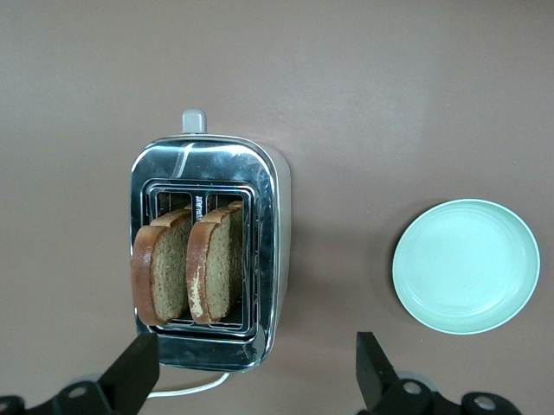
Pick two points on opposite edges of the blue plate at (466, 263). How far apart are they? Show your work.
Real size ≈ 19.7 cm
Edges: (466, 199), (466, 334)
Apparent size = 334 − 199 = 135 px
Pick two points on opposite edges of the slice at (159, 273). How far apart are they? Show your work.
Real size ≈ 10.3 cm
Edges: (157, 324), (163, 215)
Apparent size = √((163 − 157)² + (324 − 215)²) = 109 px
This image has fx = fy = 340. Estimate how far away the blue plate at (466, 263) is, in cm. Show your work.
Depth = focal length × real size ÷ apparent size = 340 × 19.7 ÷ 135 = 49.6 cm
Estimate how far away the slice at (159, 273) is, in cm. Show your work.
Depth = focal length × real size ÷ apparent size = 340 × 10.3 ÷ 109 = 32.1 cm
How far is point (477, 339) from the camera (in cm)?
50.5
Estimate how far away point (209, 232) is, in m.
0.295
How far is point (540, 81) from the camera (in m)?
0.444
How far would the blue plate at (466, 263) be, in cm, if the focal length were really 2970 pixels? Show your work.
Depth = focal length × real size ÷ apparent size = 2970 × 19.7 ÷ 135 = 433.4 cm
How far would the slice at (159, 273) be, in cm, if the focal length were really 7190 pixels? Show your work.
Depth = focal length × real size ÷ apparent size = 7190 × 10.3 ÷ 109 = 679.4 cm
